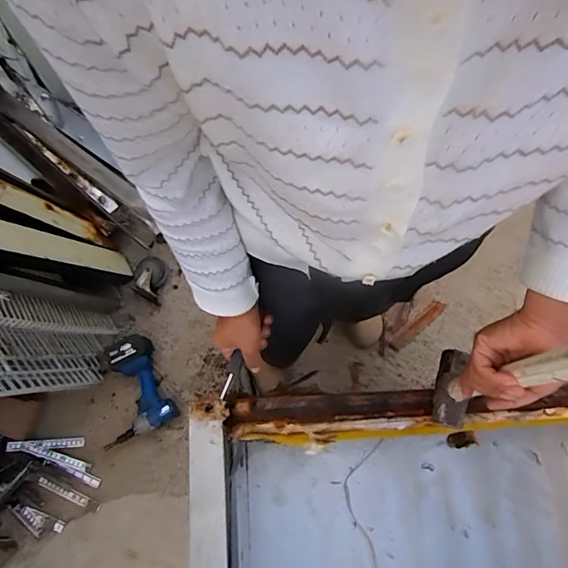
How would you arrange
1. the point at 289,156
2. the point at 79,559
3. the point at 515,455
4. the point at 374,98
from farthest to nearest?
1. the point at 515,455
2. the point at 79,559
3. the point at 289,156
4. the point at 374,98

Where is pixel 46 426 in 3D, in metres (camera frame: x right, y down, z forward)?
(-0.649, 0.391, 1.194)

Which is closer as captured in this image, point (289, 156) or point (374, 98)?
point (374, 98)

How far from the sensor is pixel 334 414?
622mm

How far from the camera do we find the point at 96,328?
1.192 m

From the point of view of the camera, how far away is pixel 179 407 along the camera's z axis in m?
1.242

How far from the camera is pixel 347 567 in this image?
1.066 m

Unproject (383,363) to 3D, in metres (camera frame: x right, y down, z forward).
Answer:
(0.286, 0.229, 1.299)

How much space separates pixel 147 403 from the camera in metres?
1.181

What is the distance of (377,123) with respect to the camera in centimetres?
22.2

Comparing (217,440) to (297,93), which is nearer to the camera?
(297,93)

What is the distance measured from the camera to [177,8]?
0.190m

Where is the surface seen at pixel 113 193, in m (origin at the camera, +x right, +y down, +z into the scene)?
(-0.515, -0.272, 1.341)

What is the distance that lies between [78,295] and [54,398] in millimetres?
316

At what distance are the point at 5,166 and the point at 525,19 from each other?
1459 mm

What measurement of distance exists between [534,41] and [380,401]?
1.715 ft

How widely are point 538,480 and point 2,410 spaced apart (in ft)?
4.634

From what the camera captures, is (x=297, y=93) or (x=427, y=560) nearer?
(x=297, y=93)

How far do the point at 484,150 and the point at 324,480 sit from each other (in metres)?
1.064

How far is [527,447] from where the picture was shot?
46.47 inches

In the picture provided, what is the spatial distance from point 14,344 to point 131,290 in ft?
1.285

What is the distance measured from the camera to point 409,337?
1.331m

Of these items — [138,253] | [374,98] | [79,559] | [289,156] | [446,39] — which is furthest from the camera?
[138,253]
